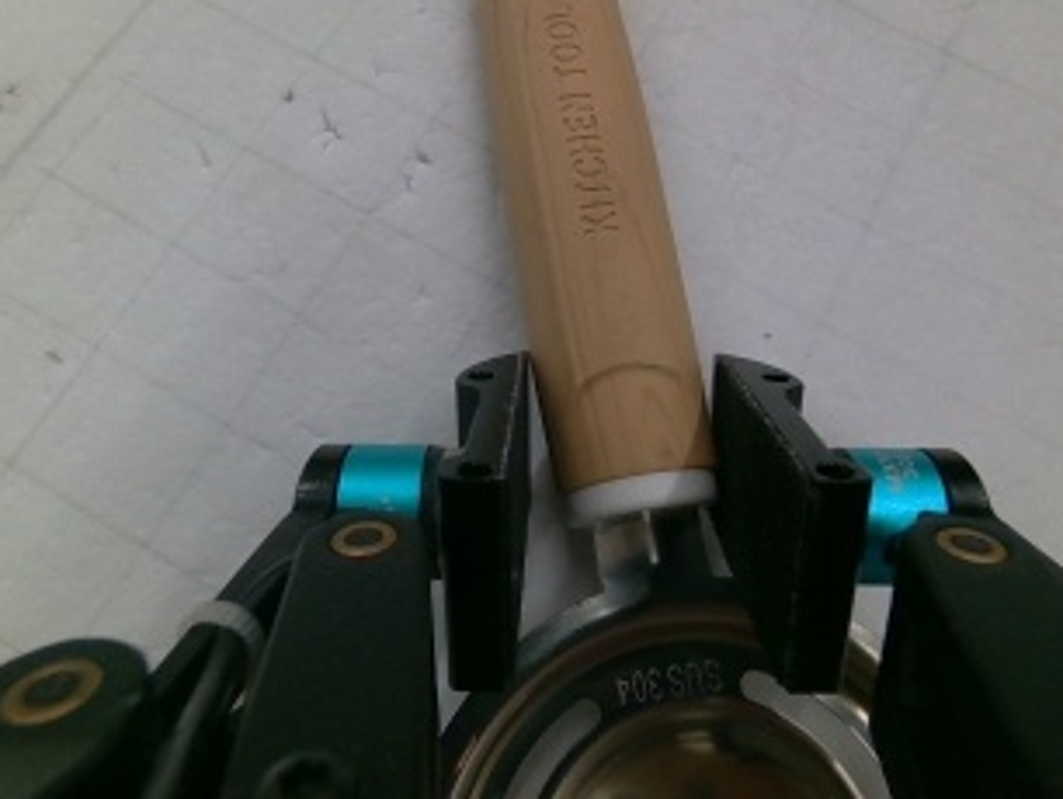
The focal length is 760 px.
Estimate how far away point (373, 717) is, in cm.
4.9
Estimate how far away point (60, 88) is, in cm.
12.3
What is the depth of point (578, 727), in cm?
8.2
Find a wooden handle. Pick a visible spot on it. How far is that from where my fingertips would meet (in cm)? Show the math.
Where the fingertips would meet: pixel (613, 432), depth ≈ 11.4 cm
Wooden handle: pixel (613, 349), depth ≈ 8.4 cm
Ahead = object depth - fingertip depth = 8.4 - 11.4 = -3.0 cm
Right of the fingertips ≈ -0.2 cm
Down from the fingertips ≈ -1.1 cm
Straight-line distance = √(ahead² + right² + down²) = √((-3.0)² + (-0.2)² + (-1.1)²) = 3.2 cm
